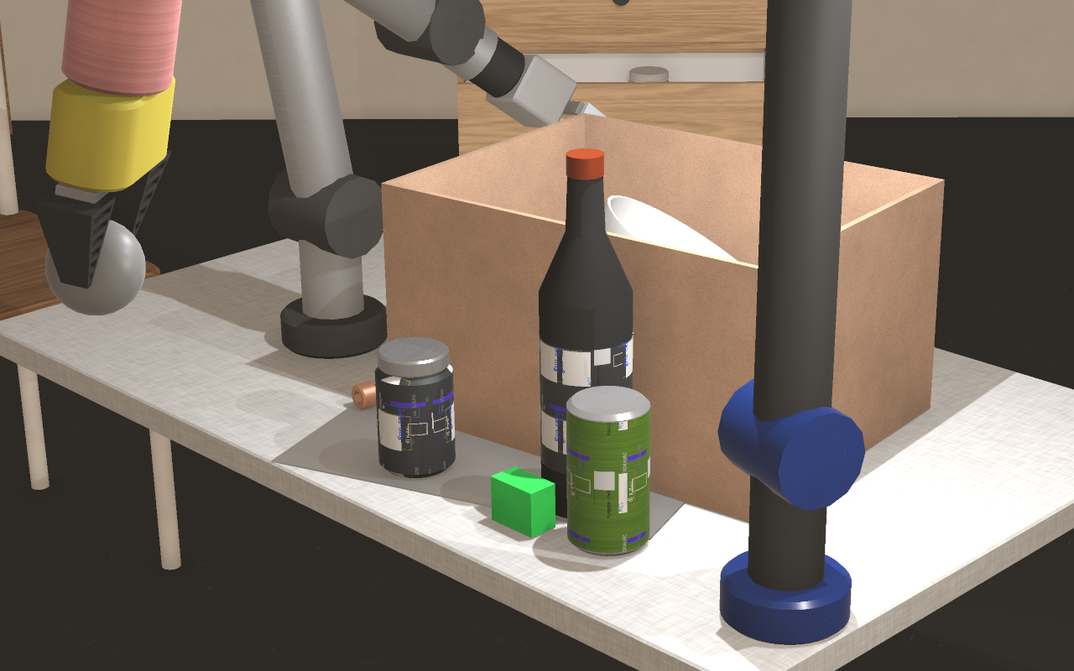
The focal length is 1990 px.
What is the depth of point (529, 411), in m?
1.742
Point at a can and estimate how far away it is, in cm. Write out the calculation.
Pixel: (608, 470)
Edges: (608, 386), (608, 555)
Size in the image = 555 - 386 = 169 px
True size ≈ 13.3 cm
Distance from the camera = focal length * true size / size in the image = 1990 * 13.3 / 169 = 156.6 cm
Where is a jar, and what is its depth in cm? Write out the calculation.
Pixel: (414, 407)
Edges: (412, 337), (417, 477)
Size in the image = sqrt((417 - 412)^2 + (477 - 337)^2) = 140 px
True size ≈ 12.0 cm
Distance from the camera = focal length * true size / size in the image = 1990 * 12.0 / 140 = 170.6 cm
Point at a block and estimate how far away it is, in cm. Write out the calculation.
Pixel: (523, 501)
Edges: (492, 502), (555, 502)
Size in the image = 555 - 492 = 63 px
True size ≈ 5.4 cm
Distance from the camera = focal length * true size / size in the image = 1990 * 5.4 / 63 = 170.6 cm
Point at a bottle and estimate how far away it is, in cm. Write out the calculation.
Pixel: (581, 314)
Edges: (539, 333), (632, 333)
Size in the image = 632 - 539 = 93 px
True size ≈ 7.5 cm
Distance from the camera = focal length * true size / size in the image = 1990 * 7.5 / 93 = 160.5 cm
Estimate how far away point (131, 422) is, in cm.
342.4
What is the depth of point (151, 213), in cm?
454.2
